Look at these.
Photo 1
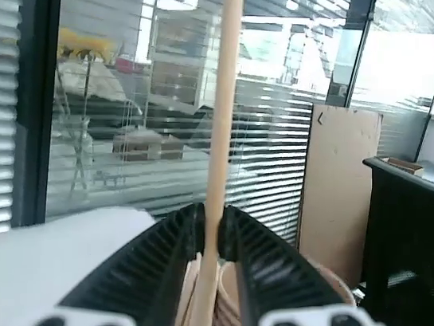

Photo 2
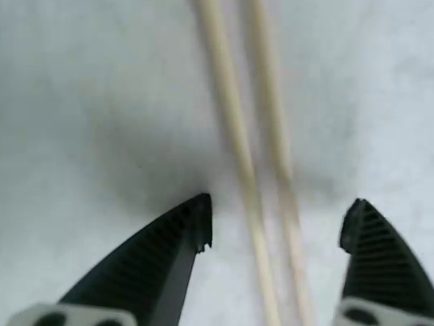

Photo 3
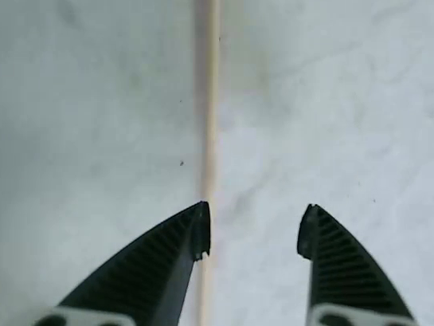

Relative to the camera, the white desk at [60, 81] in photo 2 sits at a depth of 110 mm.
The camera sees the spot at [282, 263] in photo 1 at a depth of 101 mm.
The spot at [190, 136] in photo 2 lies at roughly 118 mm from the camera.
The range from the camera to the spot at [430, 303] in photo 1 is 582 mm.
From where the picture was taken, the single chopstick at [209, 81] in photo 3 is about 158 mm away.
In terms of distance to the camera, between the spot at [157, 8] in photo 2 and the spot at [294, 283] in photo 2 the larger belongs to the spot at [294, 283] in photo 2.
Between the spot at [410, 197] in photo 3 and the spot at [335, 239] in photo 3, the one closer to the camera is the spot at [335, 239] in photo 3.
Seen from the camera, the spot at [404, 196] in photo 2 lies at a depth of 135 mm.
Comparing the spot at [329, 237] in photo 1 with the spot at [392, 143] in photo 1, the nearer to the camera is the spot at [329, 237] in photo 1.
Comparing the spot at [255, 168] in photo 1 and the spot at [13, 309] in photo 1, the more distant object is the spot at [255, 168] in photo 1.
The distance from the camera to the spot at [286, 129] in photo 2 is 123 mm.
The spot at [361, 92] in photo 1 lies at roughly 1233 mm from the camera.
